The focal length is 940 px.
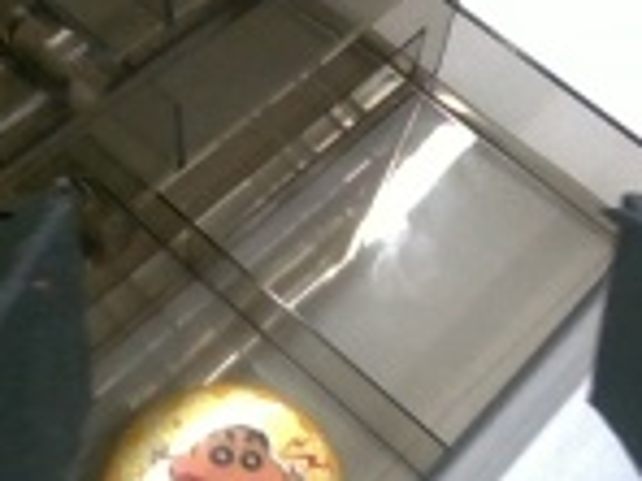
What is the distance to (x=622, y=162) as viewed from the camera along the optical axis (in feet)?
0.659

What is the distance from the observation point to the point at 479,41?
0.207 metres

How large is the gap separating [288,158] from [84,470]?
82 mm

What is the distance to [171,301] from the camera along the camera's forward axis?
0.191m

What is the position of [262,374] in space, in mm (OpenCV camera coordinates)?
(-12, 27, 184)

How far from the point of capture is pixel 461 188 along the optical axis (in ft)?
0.698

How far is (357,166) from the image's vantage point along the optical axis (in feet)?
0.700

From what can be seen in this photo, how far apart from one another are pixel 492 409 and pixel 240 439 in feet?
0.159

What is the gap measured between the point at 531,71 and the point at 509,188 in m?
0.026

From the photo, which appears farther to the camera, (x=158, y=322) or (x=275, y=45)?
(x=158, y=322)

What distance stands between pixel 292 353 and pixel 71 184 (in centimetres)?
6.5

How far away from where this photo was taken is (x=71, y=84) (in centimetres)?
11.1

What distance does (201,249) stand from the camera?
0.639ft

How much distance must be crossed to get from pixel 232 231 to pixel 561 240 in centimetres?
7.2

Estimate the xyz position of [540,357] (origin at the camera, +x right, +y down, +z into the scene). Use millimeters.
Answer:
(37, 20, 161)

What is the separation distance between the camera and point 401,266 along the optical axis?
20.1 centimetres

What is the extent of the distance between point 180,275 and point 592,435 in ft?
0.292

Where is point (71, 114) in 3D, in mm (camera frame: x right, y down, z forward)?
(-31, -15, 119)

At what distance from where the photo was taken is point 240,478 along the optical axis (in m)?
0.169
